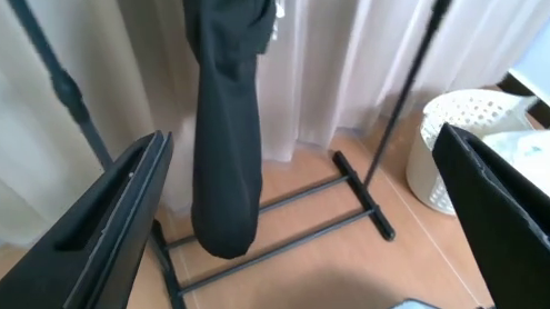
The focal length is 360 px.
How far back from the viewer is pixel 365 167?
1.478 meters

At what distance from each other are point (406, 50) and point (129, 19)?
0.948 m

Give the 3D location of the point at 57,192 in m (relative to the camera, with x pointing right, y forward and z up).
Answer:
(-0.639, 1.070, -0.112)

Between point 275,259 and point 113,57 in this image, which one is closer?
point 113,57

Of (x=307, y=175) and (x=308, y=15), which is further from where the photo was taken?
(x=307, y=175)

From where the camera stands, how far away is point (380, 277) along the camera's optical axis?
3.996 feet

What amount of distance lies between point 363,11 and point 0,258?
1.423 m

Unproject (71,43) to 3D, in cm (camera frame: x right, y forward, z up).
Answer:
(-41.2, 73.9, 22.5)

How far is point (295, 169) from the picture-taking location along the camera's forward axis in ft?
4.801

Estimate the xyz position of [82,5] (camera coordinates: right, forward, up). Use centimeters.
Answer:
(-36.9, 70.0, 28.8)

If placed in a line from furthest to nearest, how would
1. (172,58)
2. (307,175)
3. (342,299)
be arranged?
1. (307,175)
2. (342,299)
3. (172,58)

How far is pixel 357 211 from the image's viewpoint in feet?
4.449

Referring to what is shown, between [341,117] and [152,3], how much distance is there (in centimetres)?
90.9

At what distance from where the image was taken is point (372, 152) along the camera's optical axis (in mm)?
1521

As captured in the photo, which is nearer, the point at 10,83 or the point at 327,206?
the point at 10,83

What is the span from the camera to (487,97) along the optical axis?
1.313 meters

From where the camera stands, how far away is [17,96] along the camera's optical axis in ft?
2.561

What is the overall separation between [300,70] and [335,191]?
521mm

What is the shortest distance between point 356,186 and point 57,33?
1.065m

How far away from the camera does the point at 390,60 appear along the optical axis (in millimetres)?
1244

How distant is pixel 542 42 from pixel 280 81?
4.071 feet

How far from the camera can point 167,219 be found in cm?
132.0

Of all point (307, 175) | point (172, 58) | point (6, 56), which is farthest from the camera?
point (307, 175)
